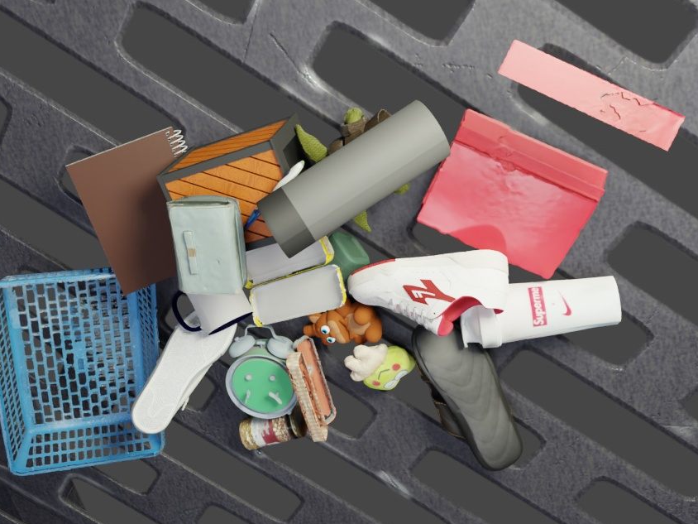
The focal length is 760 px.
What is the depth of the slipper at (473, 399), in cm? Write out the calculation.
Edge pixels: (430, 332), (492, 470)
Real span across the line of sight ≈ 23.8 cm
Span in pixels = sqrt((492 - 430)^2 + (470 - 332)^2) = 151 px
Depth = focal length * real span / span in pixels = 760 * 23.8 / 151 = 119.8 cm
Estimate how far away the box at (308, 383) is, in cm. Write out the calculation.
Edge pixels: (295, 341), (326, 439)
Real span across the line of sight ≈ 16.6 cm
Span in pixels = sqrt((326 - 295)^2 + (439 - 341)^2) = 103 px
Depth = focal length * real span / span in pixels = 760 * 16.6 / 103 = 122.5 cm
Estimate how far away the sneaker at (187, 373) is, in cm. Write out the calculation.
Edge pixels: (231, 325), (147, 434)
Real span across the line of sight ≈ 22.0 cm
Span in pixels = sqrt((231 - 147)^2 + (434 - 325)^2) = 138 px
Depth = focal length * real span / span in pixels = 760 * 22.0 / 138 = 121.2 cm
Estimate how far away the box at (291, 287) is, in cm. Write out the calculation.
Edge pixels: (249, 302), (340, 270)
Real span across the line of sight ≈ 14.4 cm
Span in pixels = sqrt((340 - 249)^2 + (302 - 270)^2) = 96 px
Depth = focal length * real span / span in pixels = 760 * 14.4 / 96 = 114.0 cm
